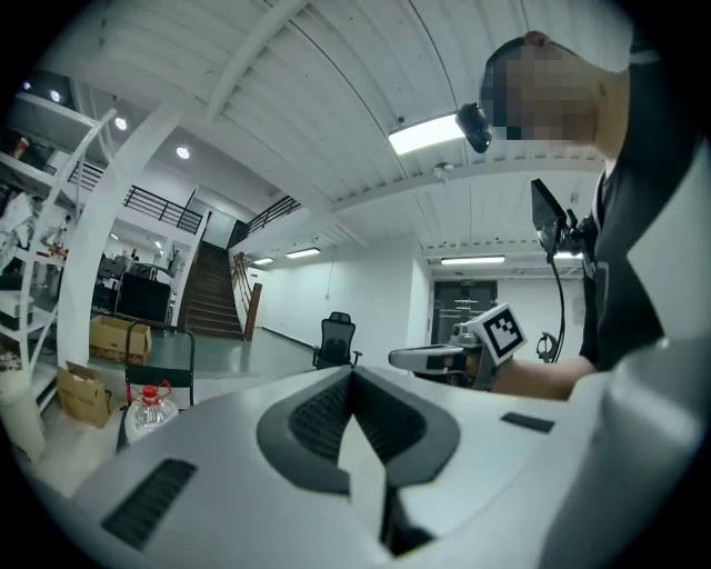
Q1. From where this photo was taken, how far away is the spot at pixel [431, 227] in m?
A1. Roughly 2.73 m.

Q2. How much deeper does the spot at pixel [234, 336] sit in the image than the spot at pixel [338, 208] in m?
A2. About 0.63 m.

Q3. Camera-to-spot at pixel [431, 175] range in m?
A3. The spot at pixel [431, 175] sits about 1.63 m away.

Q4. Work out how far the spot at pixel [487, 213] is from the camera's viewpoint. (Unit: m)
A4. The camera is 2.04 m from the spot at pixel [487, 213].

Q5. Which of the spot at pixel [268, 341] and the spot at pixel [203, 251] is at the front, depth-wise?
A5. Closer: the spot at pixel [268, 341]

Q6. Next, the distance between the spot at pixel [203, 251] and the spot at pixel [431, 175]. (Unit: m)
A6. approx 6.84 m

